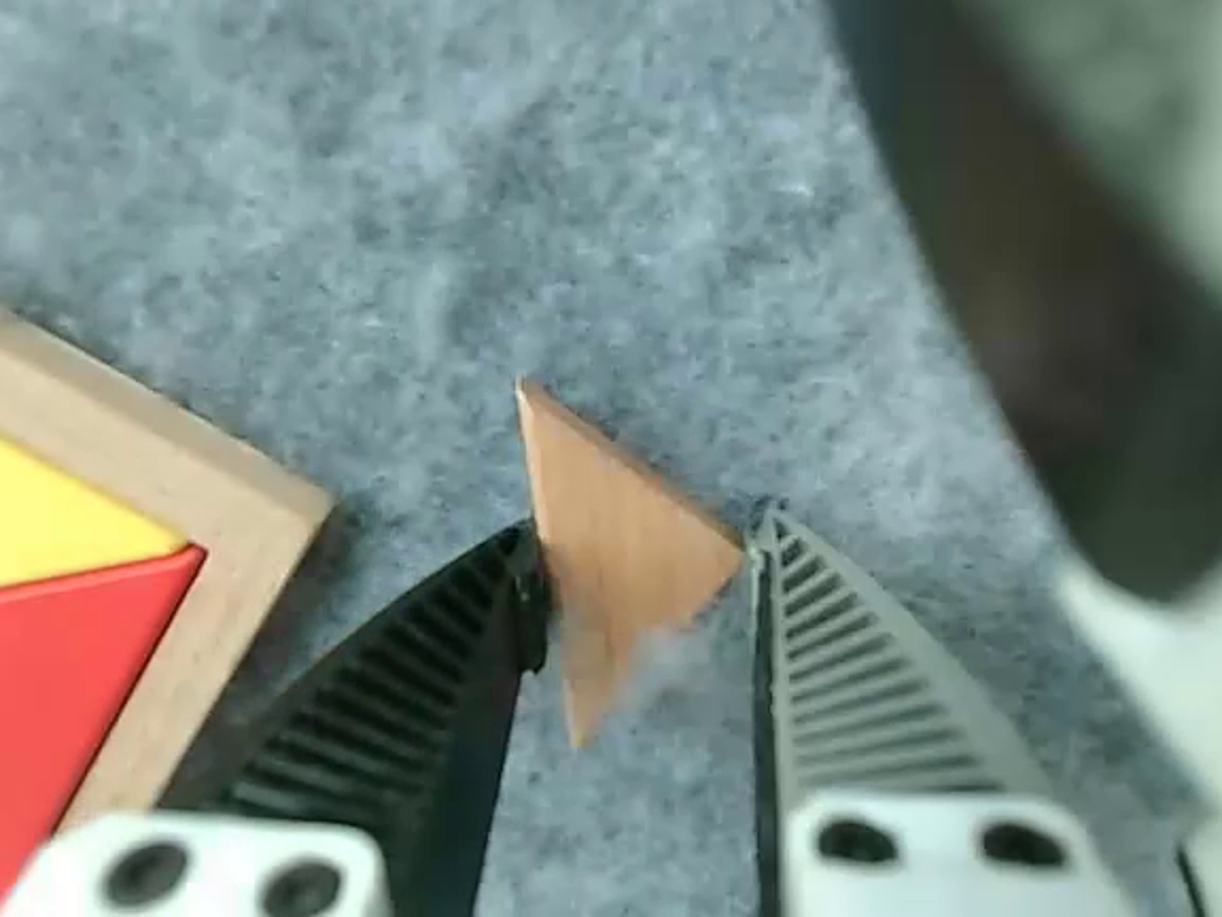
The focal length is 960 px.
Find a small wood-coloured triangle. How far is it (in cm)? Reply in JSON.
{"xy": [618, 535], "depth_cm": 11.7}
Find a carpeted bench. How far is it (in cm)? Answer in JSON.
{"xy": [444, 153], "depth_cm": 10.7}
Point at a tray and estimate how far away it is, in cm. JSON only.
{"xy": [170, 455], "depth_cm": 11.2}
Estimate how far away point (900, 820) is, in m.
0.074
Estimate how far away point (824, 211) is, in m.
0.107
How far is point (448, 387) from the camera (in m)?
0.116
